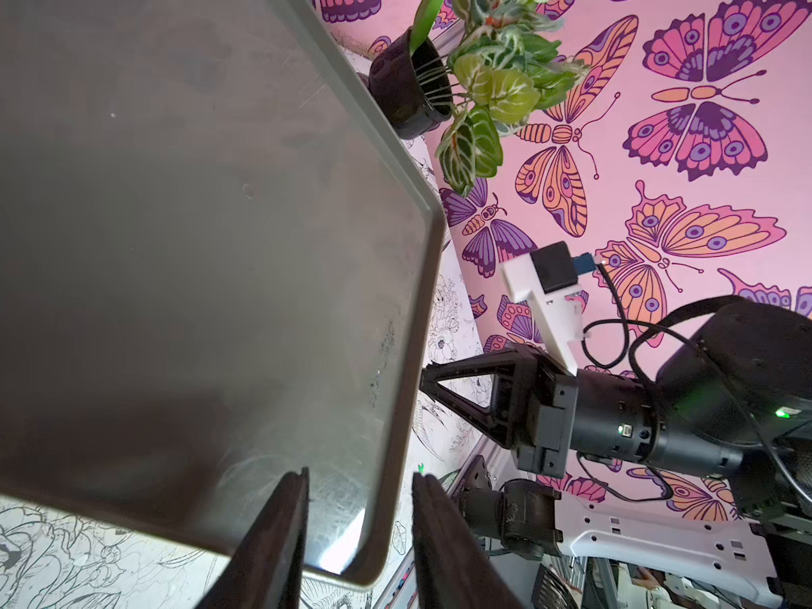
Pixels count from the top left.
The off-center distance of the black plant pot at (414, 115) from the gripper centerline is 2 inches to the right.
Ignoring sideways offset, the black plant pot is ahead of the fingertips along the gripper's axis by 13 inches.
In gripper coordinates, the vertical delta from the gripper's pointing axis to the black plant pot is 3 inches up.
